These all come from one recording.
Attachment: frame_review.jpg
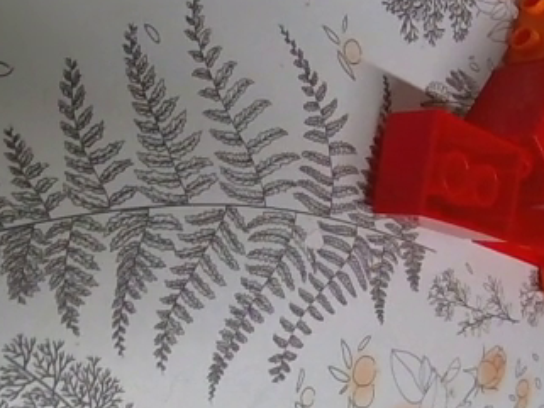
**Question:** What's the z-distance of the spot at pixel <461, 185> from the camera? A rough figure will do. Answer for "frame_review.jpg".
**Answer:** I'd say 20cm.

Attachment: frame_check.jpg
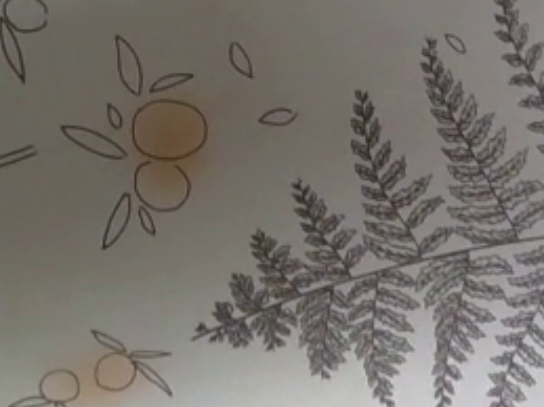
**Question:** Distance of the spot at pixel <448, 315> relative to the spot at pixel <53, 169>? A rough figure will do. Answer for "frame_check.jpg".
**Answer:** roughly 8cm

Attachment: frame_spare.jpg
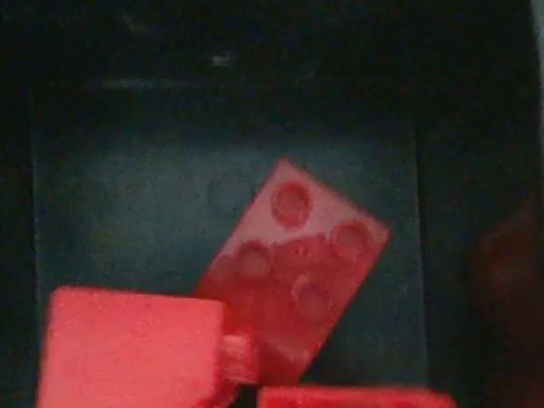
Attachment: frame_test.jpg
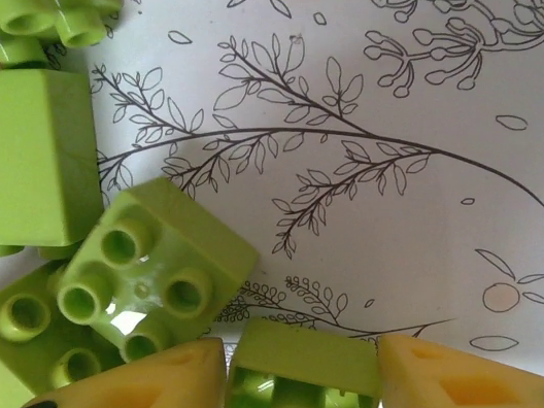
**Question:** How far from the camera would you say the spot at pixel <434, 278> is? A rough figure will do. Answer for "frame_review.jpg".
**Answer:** 23cm from the camera.

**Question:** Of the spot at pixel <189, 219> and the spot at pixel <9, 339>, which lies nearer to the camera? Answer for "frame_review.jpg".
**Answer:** The spot at pixel <9, 339>, I think.

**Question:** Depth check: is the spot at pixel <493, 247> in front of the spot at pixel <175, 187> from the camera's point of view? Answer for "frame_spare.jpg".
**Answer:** Yep.

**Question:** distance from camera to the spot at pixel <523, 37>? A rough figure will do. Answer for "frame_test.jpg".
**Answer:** It's about 8cm away.

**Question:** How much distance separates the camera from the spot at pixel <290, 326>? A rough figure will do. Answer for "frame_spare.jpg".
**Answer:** Maybe 16cm.

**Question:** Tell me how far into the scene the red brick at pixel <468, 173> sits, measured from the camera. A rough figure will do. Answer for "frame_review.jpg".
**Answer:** That's 20cm.

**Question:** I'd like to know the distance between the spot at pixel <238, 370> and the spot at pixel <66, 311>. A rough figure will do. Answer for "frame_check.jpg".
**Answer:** It's about 3cm.

